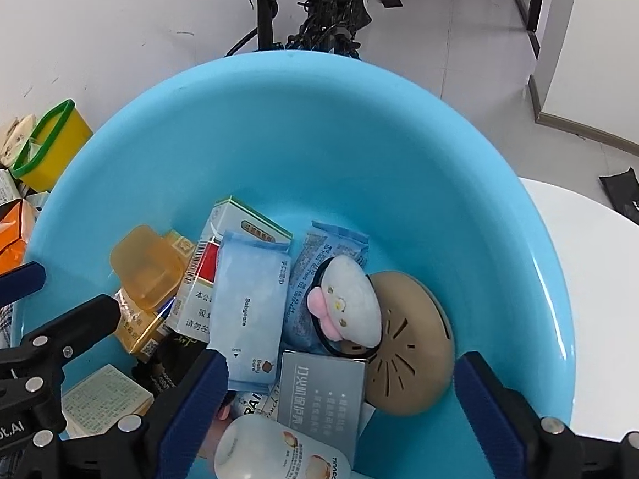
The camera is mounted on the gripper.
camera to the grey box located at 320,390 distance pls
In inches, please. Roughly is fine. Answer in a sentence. The camera sees the grey box located at 320,390 at a depth of 7 in.
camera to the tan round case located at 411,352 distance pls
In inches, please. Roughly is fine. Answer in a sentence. The camera sees the tan round case located at 411,352 at a depth of 6 in.
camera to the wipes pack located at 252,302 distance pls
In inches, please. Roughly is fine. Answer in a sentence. The camera sees the wipes pack located at 252,302 at a depth of 7 in.
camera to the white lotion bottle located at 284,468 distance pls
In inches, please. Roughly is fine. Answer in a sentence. The camera sees the white lotion bottle located at 284,468 at a depth of 5 in.
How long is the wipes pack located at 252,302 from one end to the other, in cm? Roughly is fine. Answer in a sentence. In the real world, the longest dimension of the wipes pack located at 252,302 is about 8 cm.
